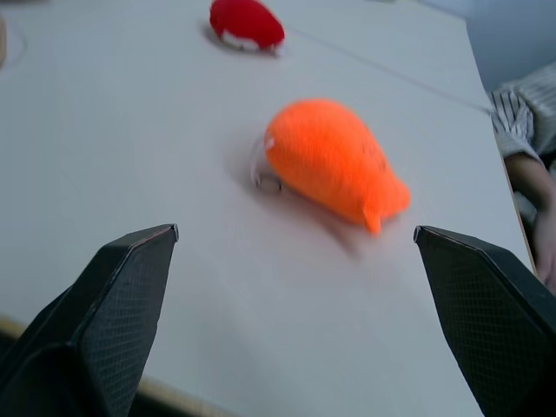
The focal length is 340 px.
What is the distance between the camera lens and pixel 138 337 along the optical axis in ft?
0.243

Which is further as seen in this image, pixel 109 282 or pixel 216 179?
pixel 216 179

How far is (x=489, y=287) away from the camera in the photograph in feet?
0.225

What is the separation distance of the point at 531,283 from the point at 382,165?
6.00 inches

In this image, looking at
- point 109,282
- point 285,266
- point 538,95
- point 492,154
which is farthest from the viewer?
point 538,95

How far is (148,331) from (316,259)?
13.7 centimetres

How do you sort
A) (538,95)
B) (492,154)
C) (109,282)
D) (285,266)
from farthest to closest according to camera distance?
(538,95), (492,154), (285,266), (109,282)

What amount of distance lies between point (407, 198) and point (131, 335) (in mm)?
191

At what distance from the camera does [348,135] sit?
0.669 ft

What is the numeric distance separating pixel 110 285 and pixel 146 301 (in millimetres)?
17

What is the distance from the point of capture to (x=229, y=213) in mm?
212

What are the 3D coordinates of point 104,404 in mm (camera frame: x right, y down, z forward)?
(-30, 35, 60)

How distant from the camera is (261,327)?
0.540 feet

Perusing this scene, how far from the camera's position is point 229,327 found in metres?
0.159

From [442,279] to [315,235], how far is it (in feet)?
0.429

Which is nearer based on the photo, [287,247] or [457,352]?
[457,352]

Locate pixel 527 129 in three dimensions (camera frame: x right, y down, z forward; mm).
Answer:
(550, -168, 744)

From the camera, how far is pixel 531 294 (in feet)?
0.202

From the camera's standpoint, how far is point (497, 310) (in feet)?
0.218

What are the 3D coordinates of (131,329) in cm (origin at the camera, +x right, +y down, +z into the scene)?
(-2.9, 2.5, 7.1)

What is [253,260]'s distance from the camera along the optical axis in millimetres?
194

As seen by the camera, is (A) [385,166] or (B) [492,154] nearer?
(A) [385,166]

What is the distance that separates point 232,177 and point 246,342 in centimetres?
11.2
